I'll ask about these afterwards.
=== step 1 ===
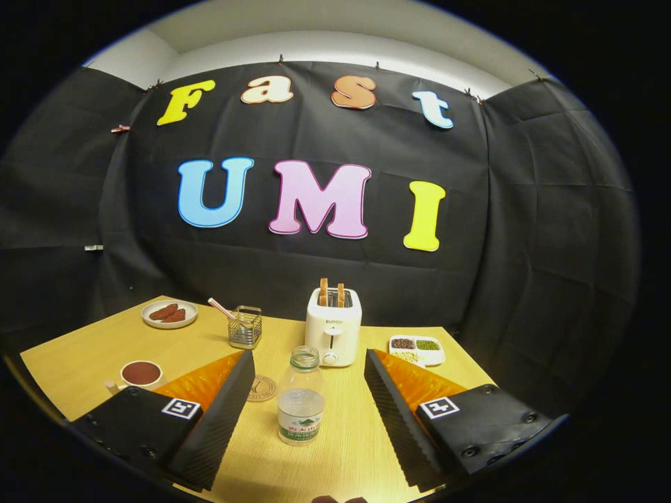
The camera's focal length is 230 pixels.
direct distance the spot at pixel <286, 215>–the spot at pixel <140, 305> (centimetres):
69.5
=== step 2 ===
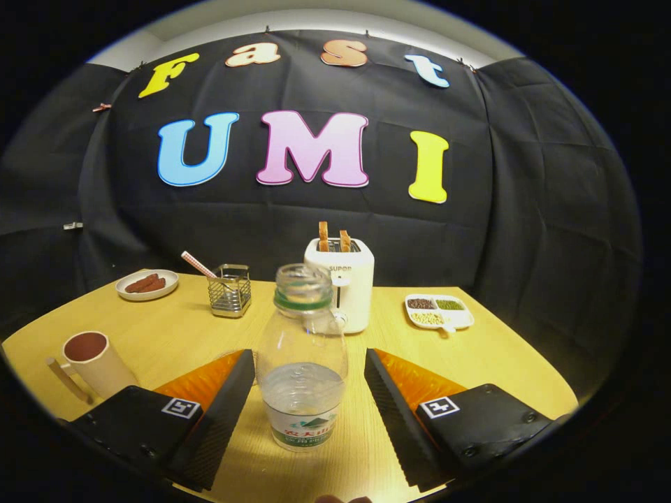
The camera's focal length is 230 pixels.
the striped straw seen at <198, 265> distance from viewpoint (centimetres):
38.8
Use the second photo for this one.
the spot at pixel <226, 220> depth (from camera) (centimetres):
65.9
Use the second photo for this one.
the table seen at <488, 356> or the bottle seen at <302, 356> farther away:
table
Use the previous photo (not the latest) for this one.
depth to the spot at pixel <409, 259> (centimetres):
81.6
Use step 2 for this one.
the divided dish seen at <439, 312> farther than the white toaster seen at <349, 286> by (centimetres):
8.5
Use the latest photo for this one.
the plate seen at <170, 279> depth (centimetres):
54.3
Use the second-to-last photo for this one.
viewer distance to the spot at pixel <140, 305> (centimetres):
60.6
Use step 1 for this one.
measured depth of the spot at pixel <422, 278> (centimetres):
82.6
